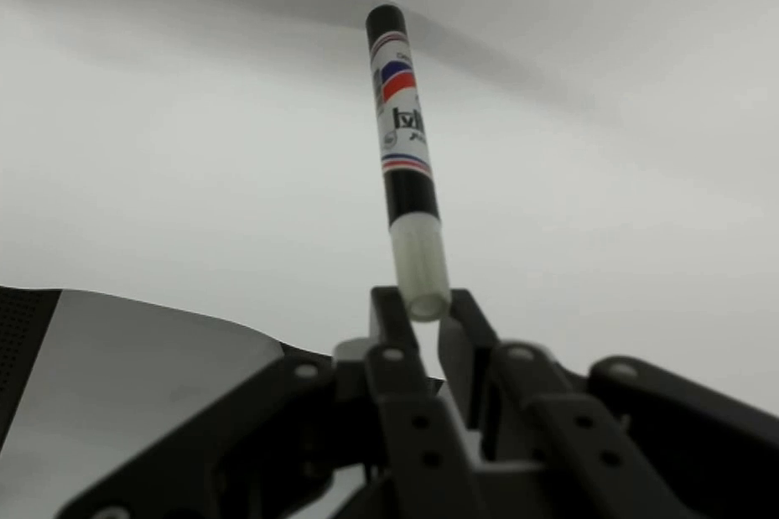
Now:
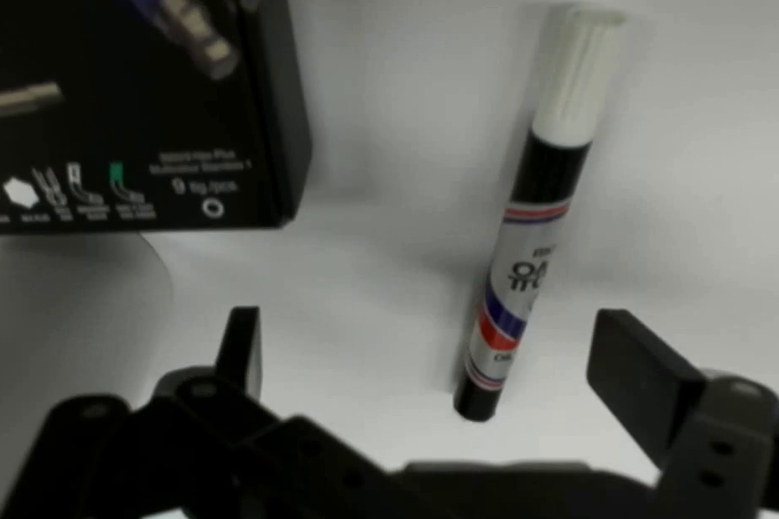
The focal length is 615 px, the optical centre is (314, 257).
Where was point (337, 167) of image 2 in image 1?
out of view
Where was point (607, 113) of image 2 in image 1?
out of view
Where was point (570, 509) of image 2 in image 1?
on the gripper
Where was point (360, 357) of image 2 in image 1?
out of view
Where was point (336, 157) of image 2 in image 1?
out of view
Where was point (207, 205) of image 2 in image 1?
out of view
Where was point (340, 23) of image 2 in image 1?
out of view
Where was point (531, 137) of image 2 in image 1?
out of view
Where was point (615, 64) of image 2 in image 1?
out of view
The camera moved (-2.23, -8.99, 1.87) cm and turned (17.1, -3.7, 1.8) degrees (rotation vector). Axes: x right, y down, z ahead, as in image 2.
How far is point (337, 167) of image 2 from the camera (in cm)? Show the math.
Match in image 1: out of view, so can't triangulate
Depth ≈ 17.4 cm
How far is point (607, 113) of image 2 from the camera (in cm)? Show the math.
Match in image 1: out of view, so can't triangulate
Depth ≈ 15.3 cm
